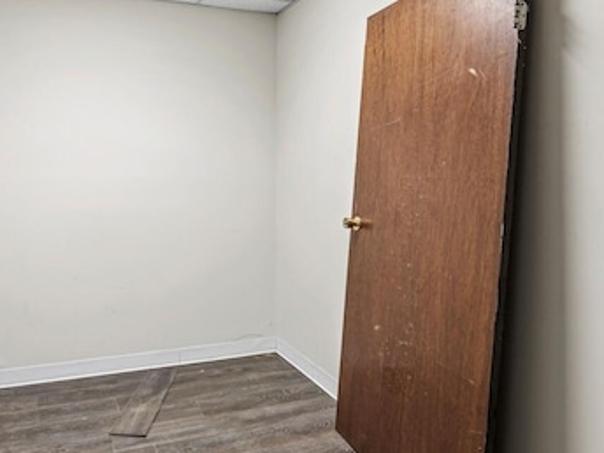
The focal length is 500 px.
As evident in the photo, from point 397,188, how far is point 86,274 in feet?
6.42

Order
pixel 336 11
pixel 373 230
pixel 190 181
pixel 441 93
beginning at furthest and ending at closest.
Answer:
pixel 190 181 → pixel 336 11 → pixel 373 230 → pixel 441 93

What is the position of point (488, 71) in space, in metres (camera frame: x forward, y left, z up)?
(1.68, -0.60, 0.51)

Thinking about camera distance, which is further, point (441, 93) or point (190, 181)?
point (190, 181)

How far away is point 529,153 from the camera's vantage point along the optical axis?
172 cm

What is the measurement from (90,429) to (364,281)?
4.89 feet

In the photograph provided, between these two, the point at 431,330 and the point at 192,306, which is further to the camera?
the point at 192,306

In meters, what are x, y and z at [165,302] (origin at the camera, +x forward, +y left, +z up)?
(3.18, 0.90, -0.49)

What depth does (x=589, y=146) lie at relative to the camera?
1544 millimetres

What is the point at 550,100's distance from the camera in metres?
1.65

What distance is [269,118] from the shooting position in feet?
11.2

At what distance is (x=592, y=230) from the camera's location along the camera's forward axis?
1.55 m

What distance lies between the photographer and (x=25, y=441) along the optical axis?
7.23ft

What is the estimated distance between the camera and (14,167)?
105 inches

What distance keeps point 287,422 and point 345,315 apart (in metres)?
0.62

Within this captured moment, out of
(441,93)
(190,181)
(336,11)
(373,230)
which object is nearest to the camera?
(441,93)

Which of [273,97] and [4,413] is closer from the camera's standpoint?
[4,413]

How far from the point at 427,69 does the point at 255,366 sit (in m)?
2.14

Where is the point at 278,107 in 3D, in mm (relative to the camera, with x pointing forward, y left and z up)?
(3380, 175, 823)

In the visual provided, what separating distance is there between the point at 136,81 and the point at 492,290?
2340 mm

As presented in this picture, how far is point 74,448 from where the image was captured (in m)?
2.18

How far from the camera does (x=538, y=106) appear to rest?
169 cm

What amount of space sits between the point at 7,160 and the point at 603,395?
2.88 m
